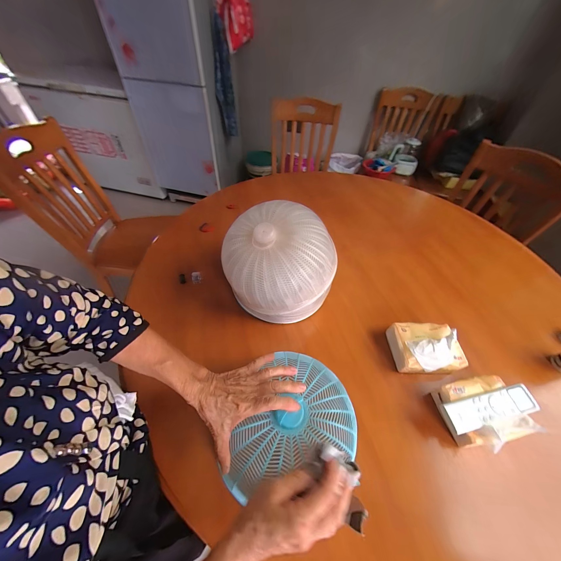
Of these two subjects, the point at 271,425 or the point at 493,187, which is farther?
the point at 493,187

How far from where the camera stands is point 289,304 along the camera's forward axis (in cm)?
47.5

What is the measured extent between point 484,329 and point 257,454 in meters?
0.642

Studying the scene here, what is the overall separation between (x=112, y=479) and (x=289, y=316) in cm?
36.7

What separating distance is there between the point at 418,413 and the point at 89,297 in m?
0.584

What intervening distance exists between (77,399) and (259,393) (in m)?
0.211

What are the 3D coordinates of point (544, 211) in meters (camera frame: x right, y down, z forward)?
(1.146, -0.301, 1.036)

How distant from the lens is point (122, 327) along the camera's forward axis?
319 mm

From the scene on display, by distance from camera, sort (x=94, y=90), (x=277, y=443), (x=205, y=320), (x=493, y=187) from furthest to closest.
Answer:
1. (x=94, y=90)
2. (x=493, y=187)
3. (x=205, y=320)
4. (x=277, y=443)

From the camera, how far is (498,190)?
1072 mm

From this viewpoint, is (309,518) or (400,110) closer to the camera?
(309,518)

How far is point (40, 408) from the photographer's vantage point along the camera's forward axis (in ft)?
0.675

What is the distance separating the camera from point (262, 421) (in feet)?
1.135

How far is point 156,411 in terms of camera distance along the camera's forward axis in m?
0.438

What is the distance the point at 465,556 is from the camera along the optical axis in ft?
1.092

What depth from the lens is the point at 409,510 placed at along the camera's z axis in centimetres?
36.6

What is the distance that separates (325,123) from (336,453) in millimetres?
1630

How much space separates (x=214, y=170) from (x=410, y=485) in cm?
197.2

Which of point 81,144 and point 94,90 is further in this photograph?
point 81,144

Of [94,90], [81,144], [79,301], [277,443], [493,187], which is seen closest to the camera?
[79,301]

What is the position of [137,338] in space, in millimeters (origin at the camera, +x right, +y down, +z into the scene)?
(-197, 80, 328)

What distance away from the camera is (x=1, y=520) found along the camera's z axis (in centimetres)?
15.0

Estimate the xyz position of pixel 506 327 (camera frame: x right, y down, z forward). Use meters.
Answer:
(0.578, 0.121, 0.610)
